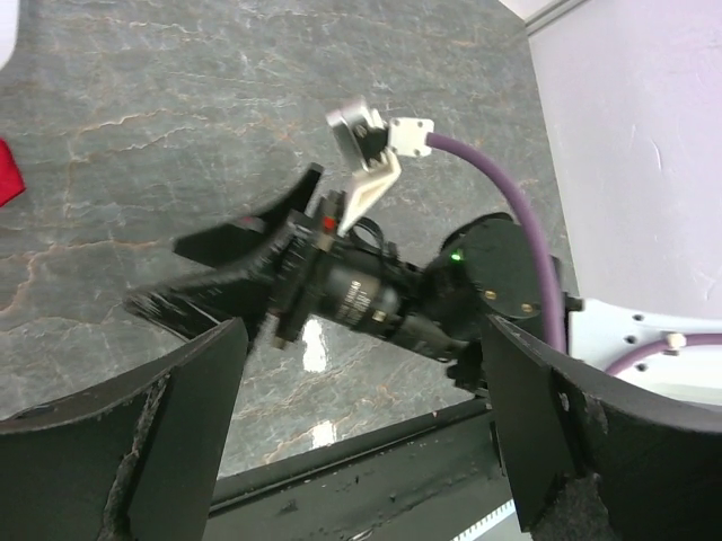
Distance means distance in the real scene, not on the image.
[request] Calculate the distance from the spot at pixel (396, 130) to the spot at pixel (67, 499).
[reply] around 21.0 cm
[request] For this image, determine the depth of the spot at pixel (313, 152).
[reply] around 45.6 cm
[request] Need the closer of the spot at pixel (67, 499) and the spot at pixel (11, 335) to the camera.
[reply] the spot at pixel (67, 499)
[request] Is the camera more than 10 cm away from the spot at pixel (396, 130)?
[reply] yes
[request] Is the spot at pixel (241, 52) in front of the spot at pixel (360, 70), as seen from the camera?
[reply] yes
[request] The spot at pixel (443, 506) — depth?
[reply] around 48.0 cm
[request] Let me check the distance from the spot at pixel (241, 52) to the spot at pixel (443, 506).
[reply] around 51.3 cm
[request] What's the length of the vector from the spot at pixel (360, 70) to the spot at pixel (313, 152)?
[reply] around 14.8 cm
